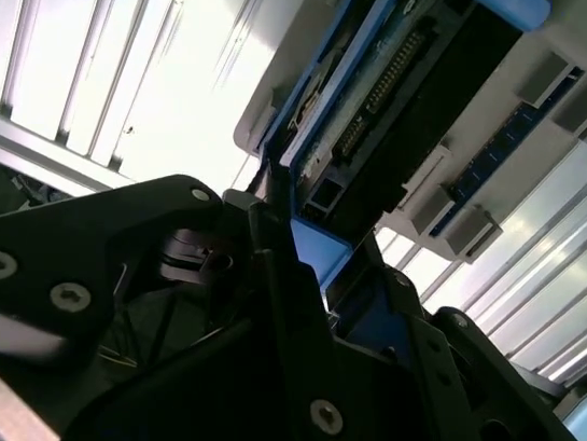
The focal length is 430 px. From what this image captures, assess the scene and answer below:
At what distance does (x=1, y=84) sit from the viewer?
0.286 meters

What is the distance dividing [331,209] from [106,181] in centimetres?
25.1

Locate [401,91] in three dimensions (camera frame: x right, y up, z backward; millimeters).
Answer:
(28, 33, -112)

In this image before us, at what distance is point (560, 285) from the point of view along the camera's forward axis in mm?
376

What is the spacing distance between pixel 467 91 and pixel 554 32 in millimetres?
58

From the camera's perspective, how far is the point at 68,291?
0.215 ft

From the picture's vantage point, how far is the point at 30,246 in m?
0.070

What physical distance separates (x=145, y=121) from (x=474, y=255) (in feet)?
0.849

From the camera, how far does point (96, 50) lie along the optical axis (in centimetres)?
27.7

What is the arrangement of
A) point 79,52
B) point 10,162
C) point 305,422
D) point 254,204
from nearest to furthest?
point 305,422, point 254,204, point 79,52, point 10,162

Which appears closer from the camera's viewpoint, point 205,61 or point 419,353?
point 419,353

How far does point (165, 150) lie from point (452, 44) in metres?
0.246

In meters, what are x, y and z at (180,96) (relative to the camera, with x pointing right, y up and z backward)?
(-0.077, 0.084, -0.292)

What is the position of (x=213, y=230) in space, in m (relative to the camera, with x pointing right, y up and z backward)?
(-0.020, -0.002, -0.105)

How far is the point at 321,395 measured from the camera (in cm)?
6.6

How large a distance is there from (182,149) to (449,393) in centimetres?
26.9

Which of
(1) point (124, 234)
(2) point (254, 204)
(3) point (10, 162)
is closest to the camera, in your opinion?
(1) point (124, 234)

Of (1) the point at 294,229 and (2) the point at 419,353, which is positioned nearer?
(2) the point at 419,353

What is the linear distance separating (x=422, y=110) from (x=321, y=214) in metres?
0.039

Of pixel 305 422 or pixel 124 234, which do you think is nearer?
pixel 305 422

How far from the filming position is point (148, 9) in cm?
26.6

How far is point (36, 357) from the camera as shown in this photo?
6.0cm

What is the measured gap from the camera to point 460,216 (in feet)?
1.078
